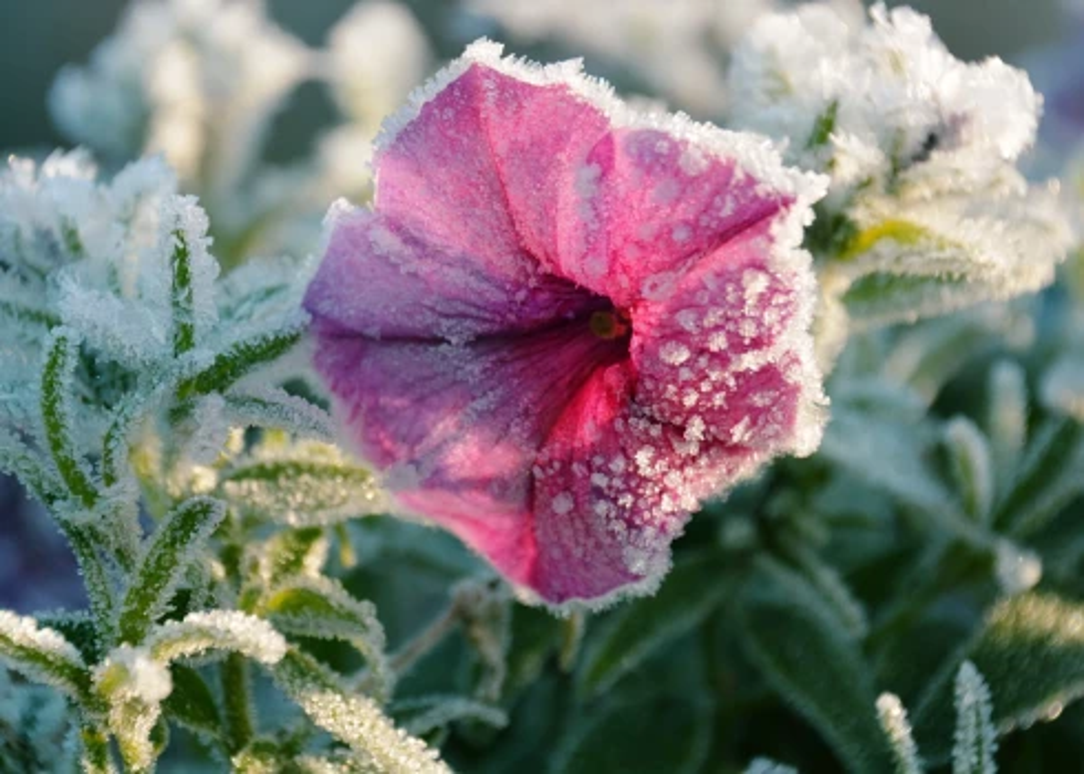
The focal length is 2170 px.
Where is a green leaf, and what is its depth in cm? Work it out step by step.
Pixel: (63, 416)
Edge pixels: (54, 332), (85, 507)
Size in the image = √((85 - 54)² + (507 - 332)²) = 178 px
Actual size ≈ 2.0 cm
Distance = focal length · actual size / size in the image = 2170 · 2.0 / 178 = 24.4 cm
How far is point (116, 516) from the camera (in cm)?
24.7
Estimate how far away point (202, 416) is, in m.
0.245
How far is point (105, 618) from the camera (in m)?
0.246
